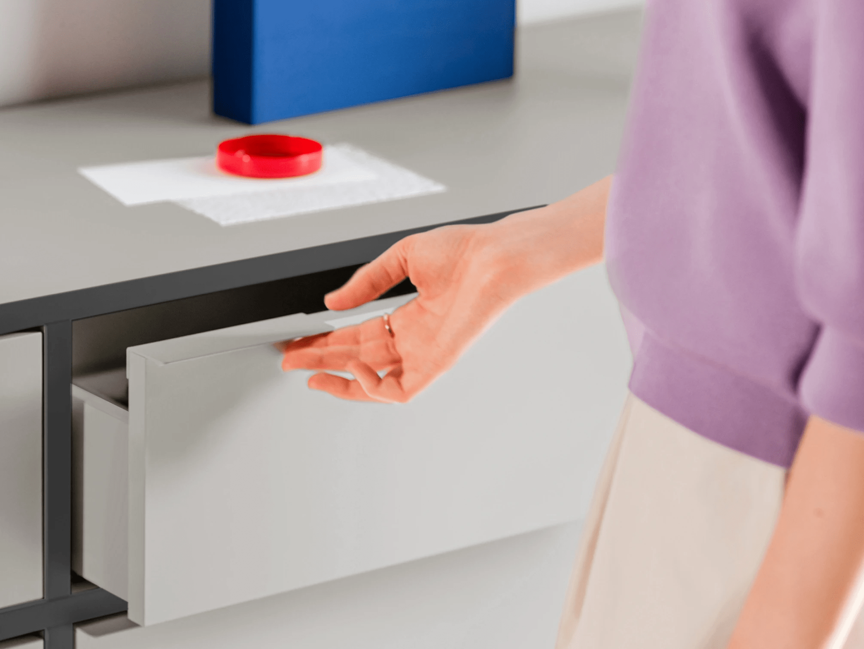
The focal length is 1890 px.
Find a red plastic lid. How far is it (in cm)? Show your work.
Position in the image: (269, 156)
Endpoints: (216, 156), (320, 156)
Size in pixels = 320 - 216 = 104 px
Real size ≈ 9.2 cm
Distance from the camera = focal length × real size / size in pixels = 1890 × 9.2 / 104 = 167.2 cm
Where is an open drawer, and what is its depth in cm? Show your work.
Position in the image: (328, 460)
Endpoints: (78, 508), (618, 400)
Size in pixels = √((618 - 78)² + (508 - 400)²) = 551 px
Real size ≈ 42.2 cm
Distance from the camera = focal length × real size / size in pixels = 1890 × 42.2 / 551 = 144.8 cm
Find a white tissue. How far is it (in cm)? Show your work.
Position in the image: (210, 177)
Endpoints: (83, 175), (373, 172)
Size in pixels = √((373 - 83)² + (175 - 172)²) = 290 px
Real size ≈ 25.1 cm
Distance from the camera = focal length × real size / size in pixels = 1890 × 25.1 / 290 = 163.6 cm
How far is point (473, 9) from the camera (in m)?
1.968
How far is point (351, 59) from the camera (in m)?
1.879
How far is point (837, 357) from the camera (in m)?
0.937
